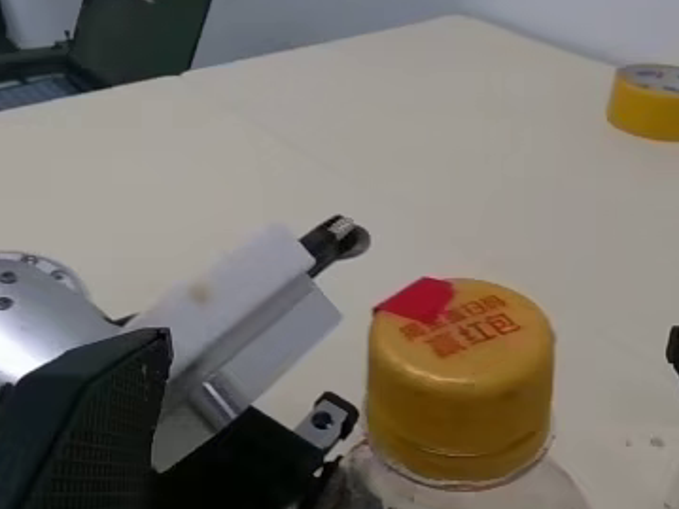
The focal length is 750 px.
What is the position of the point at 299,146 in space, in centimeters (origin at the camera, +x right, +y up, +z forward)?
(-3.1, 8.3, 58.5)

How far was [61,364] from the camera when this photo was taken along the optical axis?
81mm

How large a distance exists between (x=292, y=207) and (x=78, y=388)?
0.427m

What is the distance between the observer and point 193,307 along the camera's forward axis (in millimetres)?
146

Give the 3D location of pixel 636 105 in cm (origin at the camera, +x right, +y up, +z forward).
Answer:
(24.6, 12.3, 61.6)

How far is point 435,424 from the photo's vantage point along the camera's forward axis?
3.99 inches

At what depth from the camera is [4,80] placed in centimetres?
103.6

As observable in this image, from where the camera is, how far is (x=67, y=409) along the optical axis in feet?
0.234

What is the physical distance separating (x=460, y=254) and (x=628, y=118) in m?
0.266

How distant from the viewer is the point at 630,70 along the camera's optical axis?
0.651 meters

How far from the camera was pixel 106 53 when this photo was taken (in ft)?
3.322

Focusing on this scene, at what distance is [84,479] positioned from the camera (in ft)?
0.237

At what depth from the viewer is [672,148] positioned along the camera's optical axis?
604 mm

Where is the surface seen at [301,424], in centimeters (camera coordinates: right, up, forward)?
(-1.1, -5.1, 21.9)
